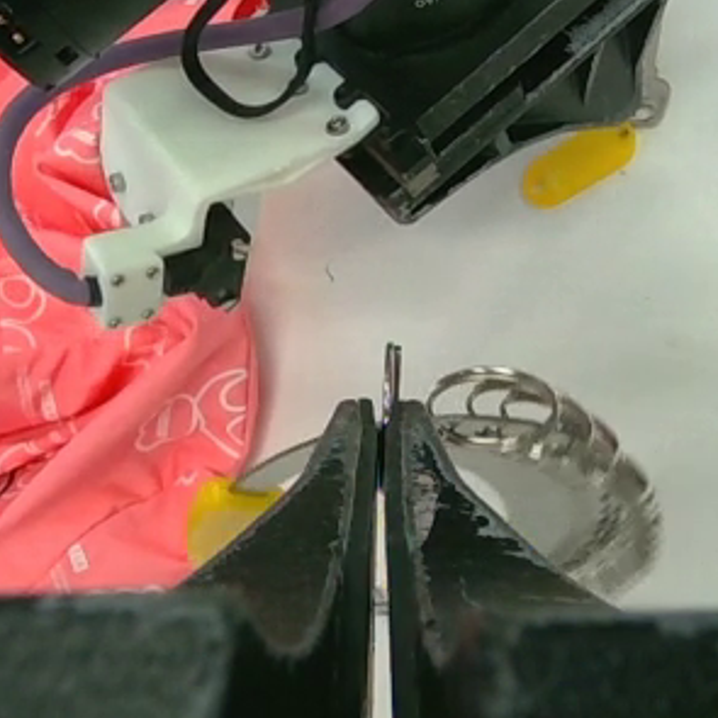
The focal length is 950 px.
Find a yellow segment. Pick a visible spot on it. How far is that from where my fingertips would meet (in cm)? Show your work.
Where the fingertips would meet: pixel (381, 418), depth: about 14.9 cm
Yellow segment: pixel (590, 156), depth: about 36.5 cm
Ahead = object depth - fingertip depth = 36.5 - 14.9 = 21.6 cm
Right of the fingertips: about 7.7 cm
Down from the fingertips: about -7.2 cm
Straight-line distance = sqrt(ahead^2 + right^2 + down^2) = sqrt(21.6^2 + 7.7^2 + (-7.2)^2) = 24.0 cm
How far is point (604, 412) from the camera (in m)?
0.334
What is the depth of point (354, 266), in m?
0.414
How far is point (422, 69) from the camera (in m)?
0.243
